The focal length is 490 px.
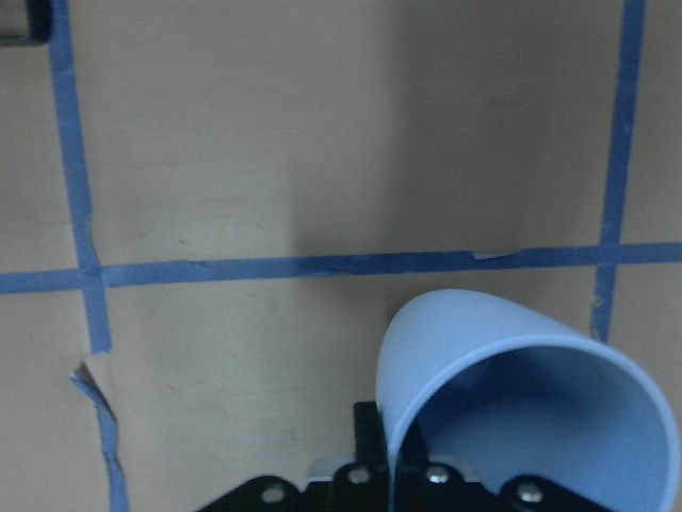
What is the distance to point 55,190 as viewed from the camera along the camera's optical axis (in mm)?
215

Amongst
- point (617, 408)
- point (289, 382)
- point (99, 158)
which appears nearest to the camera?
point (617, 408)

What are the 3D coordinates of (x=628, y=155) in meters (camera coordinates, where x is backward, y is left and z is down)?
(-0.224, -0.129, -0.047)

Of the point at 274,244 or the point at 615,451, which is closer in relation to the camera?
the point at 615,451

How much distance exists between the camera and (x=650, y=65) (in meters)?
0.215

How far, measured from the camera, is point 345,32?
0.206 meters

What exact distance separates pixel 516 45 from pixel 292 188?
0.373 feet

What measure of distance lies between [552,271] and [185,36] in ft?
0.635

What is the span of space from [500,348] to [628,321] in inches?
5.58

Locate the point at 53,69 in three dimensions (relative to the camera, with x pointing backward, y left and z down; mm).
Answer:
(-204, 120, -78)

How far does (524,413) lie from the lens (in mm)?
210

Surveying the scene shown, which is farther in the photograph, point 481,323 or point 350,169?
point 350,169

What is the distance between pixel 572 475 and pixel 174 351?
0.176 m

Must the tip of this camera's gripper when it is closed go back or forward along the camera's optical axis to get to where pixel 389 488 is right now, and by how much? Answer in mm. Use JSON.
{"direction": "back", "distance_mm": 43}

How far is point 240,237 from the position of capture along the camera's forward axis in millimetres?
224

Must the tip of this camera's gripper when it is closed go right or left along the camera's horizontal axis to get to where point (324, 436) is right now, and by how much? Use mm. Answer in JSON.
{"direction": "left", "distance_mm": 22}

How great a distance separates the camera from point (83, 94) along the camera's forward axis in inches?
8.15

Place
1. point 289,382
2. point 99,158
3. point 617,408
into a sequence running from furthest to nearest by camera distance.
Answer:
point 289,382, point 99,158, point 617,408

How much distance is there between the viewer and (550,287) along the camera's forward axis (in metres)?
0.237

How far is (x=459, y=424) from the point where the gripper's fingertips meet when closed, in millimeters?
70

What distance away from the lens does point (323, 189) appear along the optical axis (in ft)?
0.724

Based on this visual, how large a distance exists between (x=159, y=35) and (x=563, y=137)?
0.586 ft

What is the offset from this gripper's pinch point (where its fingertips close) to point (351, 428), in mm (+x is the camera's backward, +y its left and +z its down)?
(-89, 9, 28)

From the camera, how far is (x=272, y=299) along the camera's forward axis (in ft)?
0.759

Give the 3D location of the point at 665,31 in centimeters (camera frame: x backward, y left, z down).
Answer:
(-21.2, -13.9, -9.8)

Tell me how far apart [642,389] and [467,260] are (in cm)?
10.0

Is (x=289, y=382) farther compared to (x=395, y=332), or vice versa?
(x=289, y=382)
